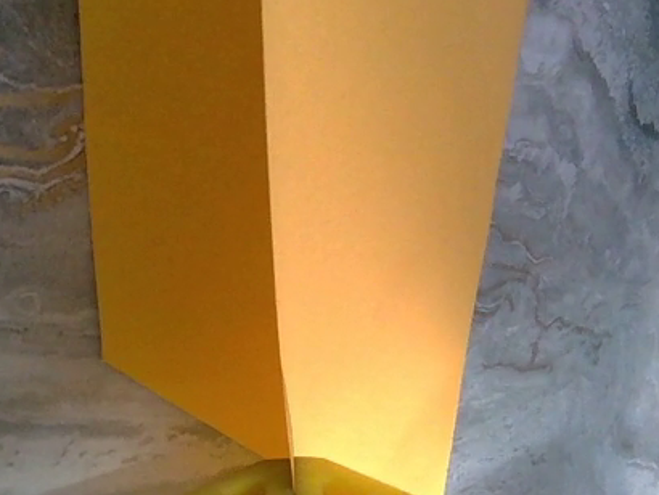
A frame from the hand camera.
1. Who's farther from the camera here, the folded paper @ 306,161 or point 489,474?
point 489,474
2. Give me the depth of point 576,190. Report lengths in metres.
0.198
3. Can you tell how far point 94,270 is from the camera in metres?
0.094
4. Which one is more in the foreground, point 643,153 or point 523,195?
point 523,195
5. Please compare point 654,444 and point 266,92 and say which is nearer to the camera.
point 266,92
6. The folded paper @ 306,161 to point 643,153, how far in metres?
0.166
7. Now find how far point 654,444 is from point 489,474. Report lengths in metres.
0.177
